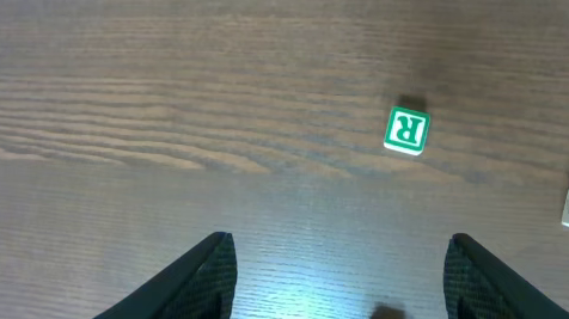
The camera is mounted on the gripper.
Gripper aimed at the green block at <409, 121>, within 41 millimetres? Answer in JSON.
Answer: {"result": false}
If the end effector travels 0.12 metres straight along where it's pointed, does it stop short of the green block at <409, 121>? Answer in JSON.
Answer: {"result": true}
